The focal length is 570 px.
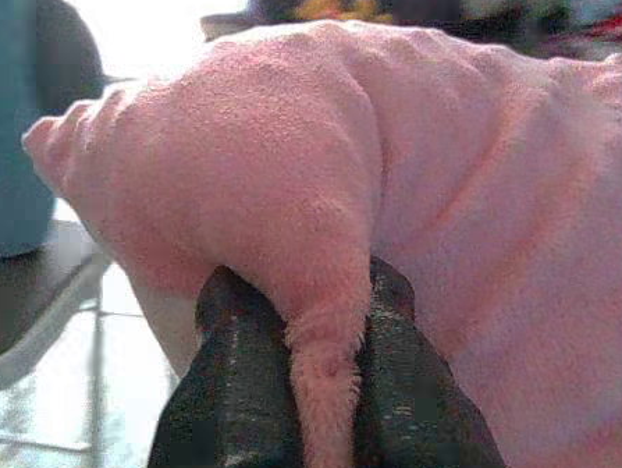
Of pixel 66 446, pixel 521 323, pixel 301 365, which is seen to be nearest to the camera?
pixel 301 365

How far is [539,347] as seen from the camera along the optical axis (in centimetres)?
9.9

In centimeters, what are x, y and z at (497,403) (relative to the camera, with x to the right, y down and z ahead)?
(3.0, 2.8, 9.4)

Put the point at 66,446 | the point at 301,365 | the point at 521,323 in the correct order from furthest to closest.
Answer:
1. the point at 66,446
2. the point at 521,323
3. the point at 301,365

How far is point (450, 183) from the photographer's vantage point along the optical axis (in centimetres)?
11.2

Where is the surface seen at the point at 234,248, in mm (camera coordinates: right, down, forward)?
(-11, 2, 82)

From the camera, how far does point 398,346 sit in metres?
0.066

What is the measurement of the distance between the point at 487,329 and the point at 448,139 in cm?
3.8

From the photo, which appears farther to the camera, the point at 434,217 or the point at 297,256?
the point at 434,217

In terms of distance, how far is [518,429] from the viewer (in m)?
0.092

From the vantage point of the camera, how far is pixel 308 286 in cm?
7.2

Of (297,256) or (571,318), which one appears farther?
(571,318)

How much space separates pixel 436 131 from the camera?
0.113m

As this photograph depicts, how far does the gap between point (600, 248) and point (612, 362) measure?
22 mm

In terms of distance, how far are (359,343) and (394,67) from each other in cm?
6.8

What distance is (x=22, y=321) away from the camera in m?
0.659

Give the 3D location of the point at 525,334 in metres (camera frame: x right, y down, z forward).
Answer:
(0.037, 0.018, 0.100)

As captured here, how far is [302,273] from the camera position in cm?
7.3

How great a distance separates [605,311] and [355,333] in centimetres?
5.8

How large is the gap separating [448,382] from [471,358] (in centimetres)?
3.6

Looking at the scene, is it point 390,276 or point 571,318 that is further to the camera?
point 571,318

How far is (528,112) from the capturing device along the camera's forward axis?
0.406ft
